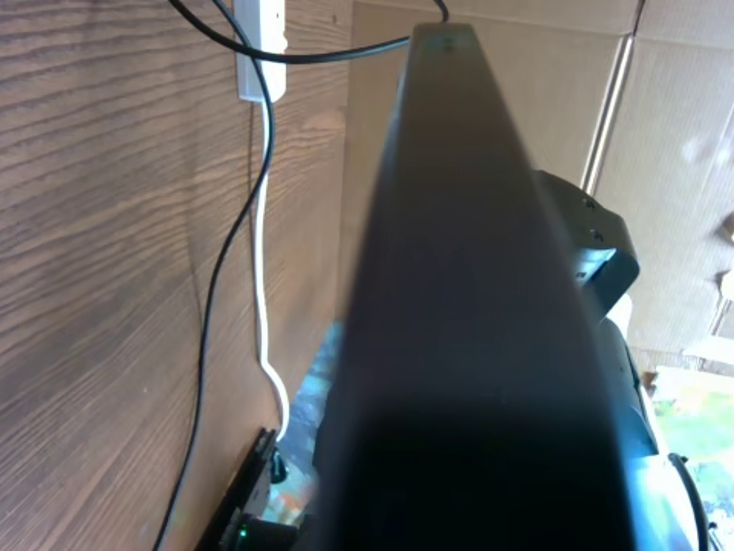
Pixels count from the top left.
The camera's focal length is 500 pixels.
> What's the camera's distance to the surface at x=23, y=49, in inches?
9.2 inches
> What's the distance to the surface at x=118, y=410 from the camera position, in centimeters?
34.1 centimeters
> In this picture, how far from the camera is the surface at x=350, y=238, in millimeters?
952 millimeters
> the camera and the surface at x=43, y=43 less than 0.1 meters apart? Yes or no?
no
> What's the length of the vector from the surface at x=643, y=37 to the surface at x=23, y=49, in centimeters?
79.8 centimeters
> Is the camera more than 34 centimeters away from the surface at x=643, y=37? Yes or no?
yes
